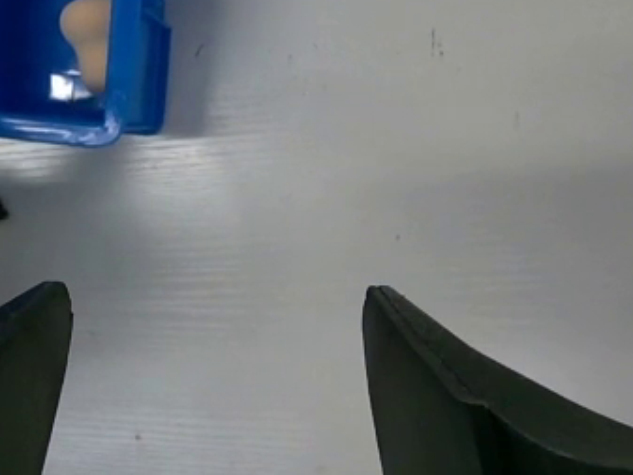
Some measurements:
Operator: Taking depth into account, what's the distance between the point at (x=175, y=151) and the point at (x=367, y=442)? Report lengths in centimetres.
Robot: 18.1 centimetres.
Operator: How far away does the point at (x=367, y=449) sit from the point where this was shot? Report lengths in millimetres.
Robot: 394 millimetres.
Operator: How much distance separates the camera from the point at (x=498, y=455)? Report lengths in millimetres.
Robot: 75 millimetres.
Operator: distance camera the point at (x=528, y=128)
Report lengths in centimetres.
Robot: 36.5 centimetres.
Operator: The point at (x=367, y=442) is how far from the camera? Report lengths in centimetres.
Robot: 39.3 centimetres.
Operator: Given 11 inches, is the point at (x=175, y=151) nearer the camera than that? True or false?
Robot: False.
